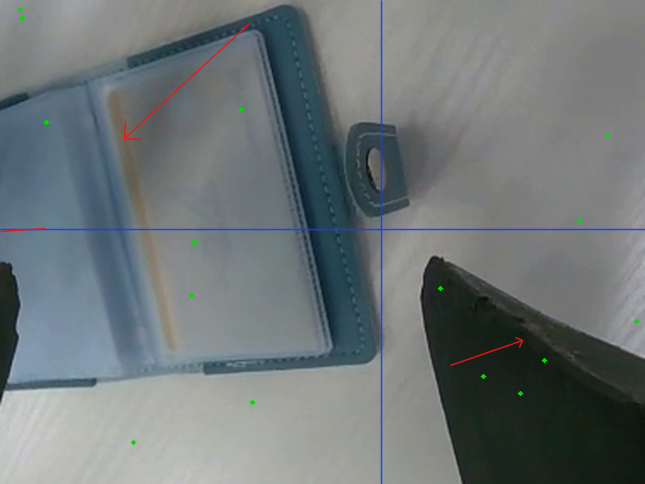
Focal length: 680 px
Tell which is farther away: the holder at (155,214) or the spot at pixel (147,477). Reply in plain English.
Ranking the holder at (155,214) and the spot at pixel (147,477) by depth, the farther comes out as the spot at pixel (147,477).

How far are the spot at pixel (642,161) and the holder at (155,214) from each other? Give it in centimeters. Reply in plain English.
Straight-line distance, the spot at pixel (642,161) to the holder at (155,214): 13.4 cm.

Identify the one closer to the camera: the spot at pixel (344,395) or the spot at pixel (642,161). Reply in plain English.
Out of the spot at pixel (344,395) and the spot at pixel (642,161), closest to the camera is the spot at pixel (642,161).

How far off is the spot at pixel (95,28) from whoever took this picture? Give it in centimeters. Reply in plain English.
The spot at pixel (95,28) is at a depth of 20.7 cm.

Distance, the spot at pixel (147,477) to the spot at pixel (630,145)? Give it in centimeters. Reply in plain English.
Straight-line distance, the spot at pixel (147,477) to the spot at pixel (630,145): 18.6 cm.

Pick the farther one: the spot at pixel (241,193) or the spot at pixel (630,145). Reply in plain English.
Between the spot at pixel (241,193) and the spot at pixel (630,145), the object deeper in the scene is the spot at pixel (241,193).

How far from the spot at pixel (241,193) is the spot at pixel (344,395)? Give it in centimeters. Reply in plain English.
The estimated distance from the spot at pixel (241,193) to the spot at pixel (344,395) is 6.7 cm.

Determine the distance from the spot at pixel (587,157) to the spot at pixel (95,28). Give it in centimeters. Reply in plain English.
The actual distance between the spot at pixel (587,157) and the spot at pixel (95,28) is close to 15.0 cm.

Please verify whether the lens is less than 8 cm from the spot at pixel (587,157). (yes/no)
no

